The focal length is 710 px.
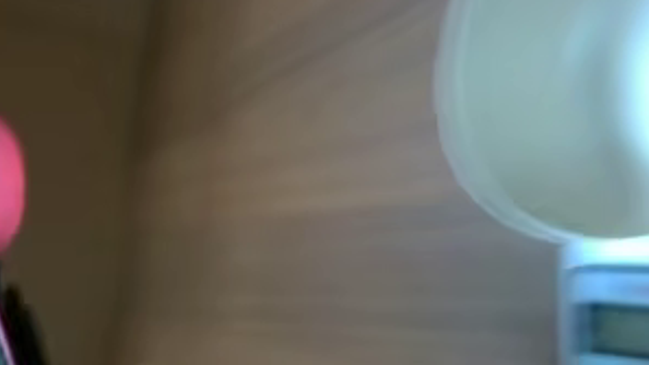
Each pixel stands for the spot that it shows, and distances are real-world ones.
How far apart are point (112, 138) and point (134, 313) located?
24.8 centimetres

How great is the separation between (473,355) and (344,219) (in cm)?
16.3

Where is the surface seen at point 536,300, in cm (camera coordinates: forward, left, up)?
(41.0, -11.3, -6.5)

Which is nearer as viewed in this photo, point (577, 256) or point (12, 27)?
point (577, 256)

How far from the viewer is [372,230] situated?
53.4 cm

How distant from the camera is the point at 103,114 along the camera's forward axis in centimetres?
96.7

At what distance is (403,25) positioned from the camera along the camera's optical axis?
0.543m

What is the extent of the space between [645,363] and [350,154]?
283mm

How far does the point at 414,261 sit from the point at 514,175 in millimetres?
179

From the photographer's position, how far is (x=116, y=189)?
3.179 feet

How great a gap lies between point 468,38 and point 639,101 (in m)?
0.078

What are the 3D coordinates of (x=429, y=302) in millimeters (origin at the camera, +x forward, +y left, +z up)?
(476, -66, -79)

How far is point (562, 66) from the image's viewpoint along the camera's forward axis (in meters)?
0.354

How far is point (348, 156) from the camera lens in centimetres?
57.4

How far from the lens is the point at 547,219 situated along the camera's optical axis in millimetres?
298

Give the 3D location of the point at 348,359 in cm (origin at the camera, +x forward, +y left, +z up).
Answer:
(53.4, -1.7, -13.3)

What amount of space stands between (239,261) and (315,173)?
5.66 inches

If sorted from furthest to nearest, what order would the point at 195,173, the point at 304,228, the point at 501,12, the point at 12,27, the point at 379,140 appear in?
the point at 12,27, the point at 195,173, the point at 304,228, the point at 379,140, the point at 501,12

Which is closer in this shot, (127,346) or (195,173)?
(195,173)

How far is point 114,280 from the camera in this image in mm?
955

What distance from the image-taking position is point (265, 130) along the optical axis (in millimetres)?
688

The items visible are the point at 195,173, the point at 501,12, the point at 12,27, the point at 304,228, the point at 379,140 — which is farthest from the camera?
the point at 12,27

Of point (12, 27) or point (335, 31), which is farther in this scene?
point (12, 27)
